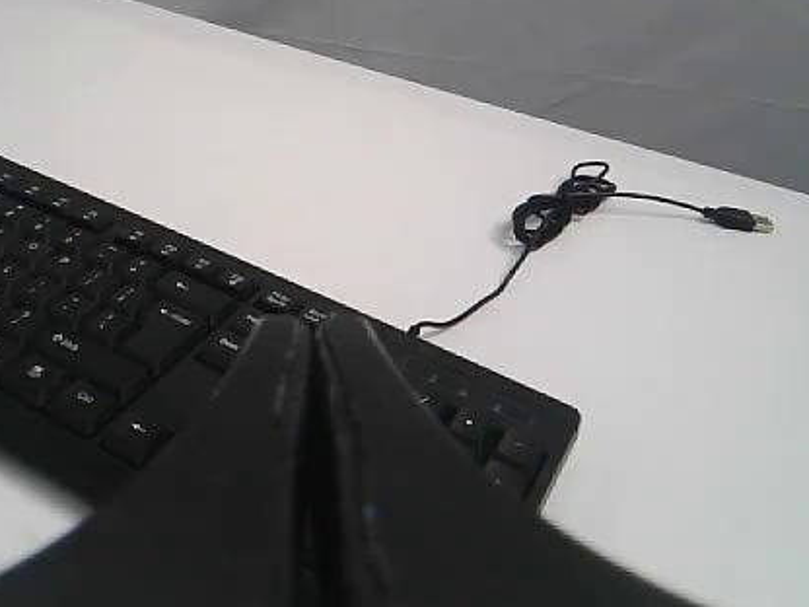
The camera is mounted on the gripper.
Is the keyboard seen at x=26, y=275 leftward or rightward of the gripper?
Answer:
Left, no doubt.
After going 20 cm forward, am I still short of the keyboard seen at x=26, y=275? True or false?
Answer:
true
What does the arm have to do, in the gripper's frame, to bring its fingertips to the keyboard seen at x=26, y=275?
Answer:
Move the gripper 11.8 cm to the left, 11.8 cm down and 28.0 cm forward.
